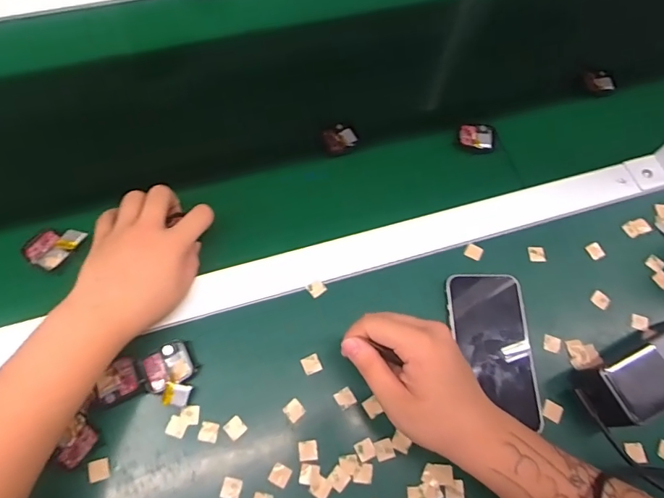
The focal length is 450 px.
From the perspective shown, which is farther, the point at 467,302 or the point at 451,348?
the point at 467,302

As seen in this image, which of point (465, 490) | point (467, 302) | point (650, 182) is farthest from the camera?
point (650, 182)

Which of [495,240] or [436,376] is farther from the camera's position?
[495,240]

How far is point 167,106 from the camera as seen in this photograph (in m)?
1.031

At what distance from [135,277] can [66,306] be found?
5.4 centimetres

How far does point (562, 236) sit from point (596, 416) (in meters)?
0.179

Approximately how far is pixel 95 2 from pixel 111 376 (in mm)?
493

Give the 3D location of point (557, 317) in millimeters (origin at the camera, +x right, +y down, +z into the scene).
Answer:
(223, 68, 446)

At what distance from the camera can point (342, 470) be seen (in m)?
0.380

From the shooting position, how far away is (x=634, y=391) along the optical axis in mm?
384

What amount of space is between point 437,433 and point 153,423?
0.235m

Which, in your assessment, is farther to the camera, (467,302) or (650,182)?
(650,182)

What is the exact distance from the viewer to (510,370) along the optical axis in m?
0.409

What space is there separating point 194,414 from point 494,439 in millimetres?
244

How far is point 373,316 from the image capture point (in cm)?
34.9

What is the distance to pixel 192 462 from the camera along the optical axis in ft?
1.235

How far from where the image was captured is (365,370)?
0.339 metres

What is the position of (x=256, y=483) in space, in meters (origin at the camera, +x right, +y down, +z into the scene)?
(-0.062, 0.193, 0.372)

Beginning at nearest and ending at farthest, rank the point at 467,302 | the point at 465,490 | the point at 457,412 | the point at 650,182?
the point at 457,412 → the point at 465,490 → the point at 467,302 → the point at 650,182

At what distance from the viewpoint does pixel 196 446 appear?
0.381 m

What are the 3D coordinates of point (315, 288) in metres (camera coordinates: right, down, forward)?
(-0.016, 0.039, 0.440)

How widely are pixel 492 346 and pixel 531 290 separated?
76 millimetres

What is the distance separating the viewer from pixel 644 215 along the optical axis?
49.9 centimetres
